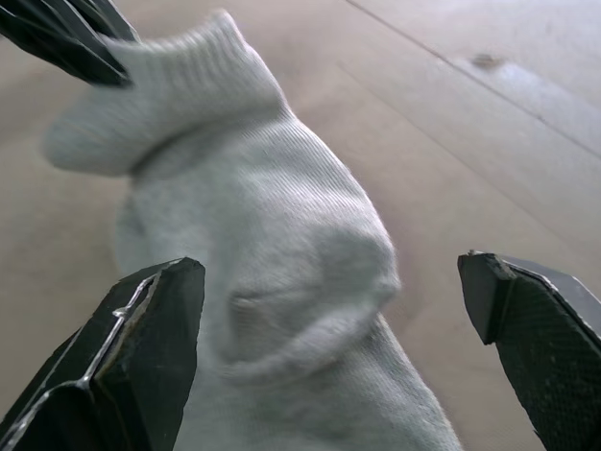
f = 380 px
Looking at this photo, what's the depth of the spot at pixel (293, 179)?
around 126 mm

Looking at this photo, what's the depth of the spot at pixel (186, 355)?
around 82 mm

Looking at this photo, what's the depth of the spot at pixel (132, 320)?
around 66 mm

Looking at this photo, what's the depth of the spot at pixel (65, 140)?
around 144 mm

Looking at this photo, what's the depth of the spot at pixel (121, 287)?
around 75 mm

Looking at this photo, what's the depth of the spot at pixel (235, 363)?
around 102 mm

